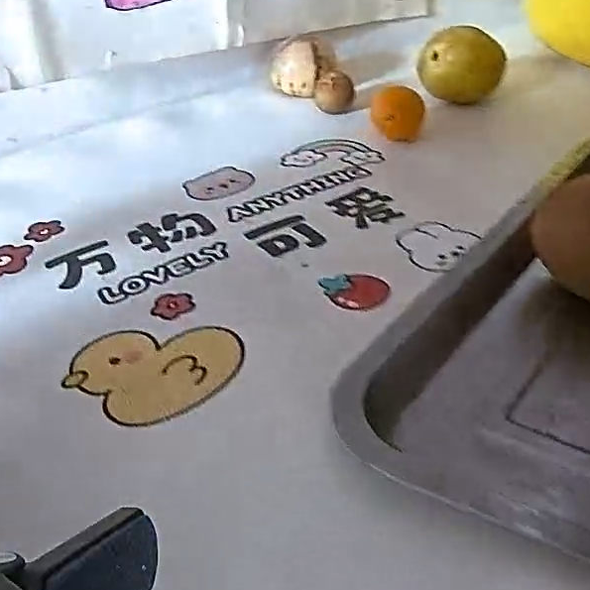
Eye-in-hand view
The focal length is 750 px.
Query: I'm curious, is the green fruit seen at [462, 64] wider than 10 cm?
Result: No.
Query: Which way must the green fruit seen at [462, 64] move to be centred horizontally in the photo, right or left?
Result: left
